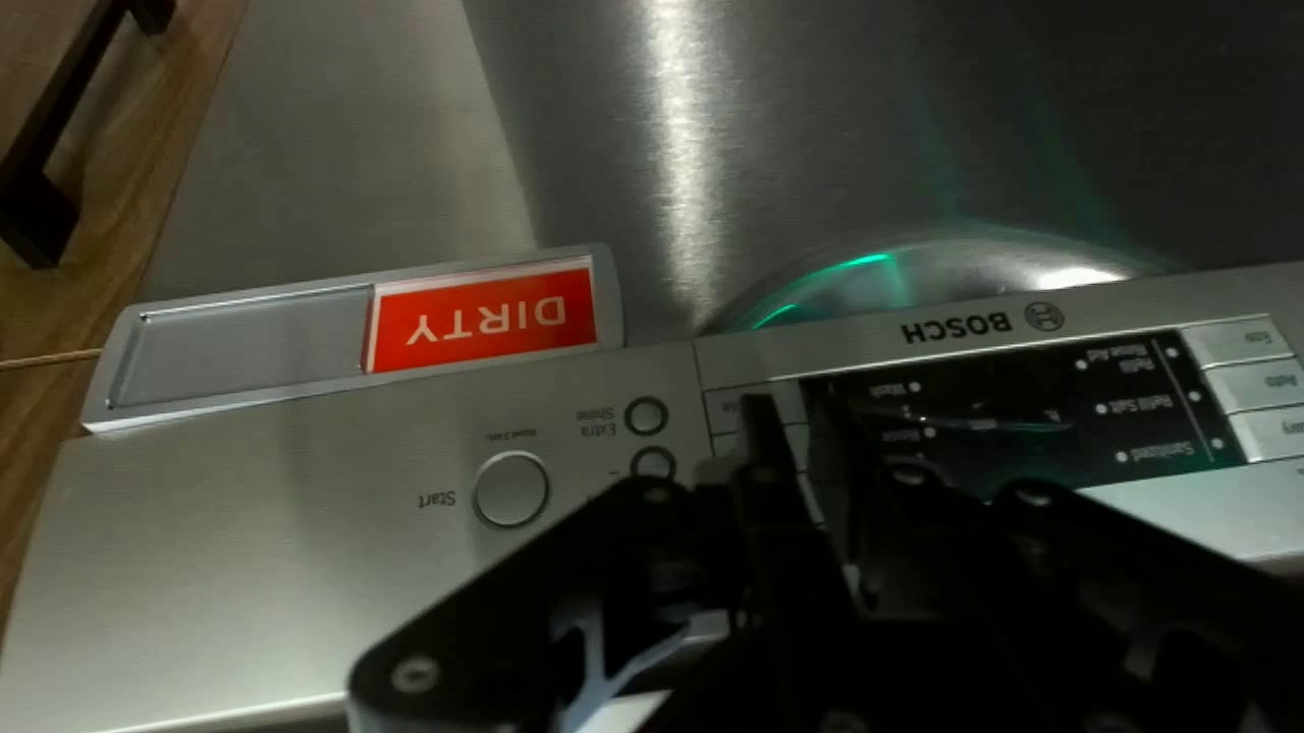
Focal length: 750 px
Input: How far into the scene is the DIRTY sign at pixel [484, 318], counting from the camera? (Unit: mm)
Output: I'd say 258 mm.
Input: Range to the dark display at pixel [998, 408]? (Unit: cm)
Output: Roughly 22.1 cm from the viewpoint.
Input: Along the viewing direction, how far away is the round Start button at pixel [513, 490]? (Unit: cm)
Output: Roughly 21.4 cm from the viewpoint.
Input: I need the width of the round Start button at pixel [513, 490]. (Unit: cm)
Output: roughly 2.2 cm
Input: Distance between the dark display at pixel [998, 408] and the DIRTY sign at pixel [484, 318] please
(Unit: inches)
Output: Roughly 6.6 in in a straight line.
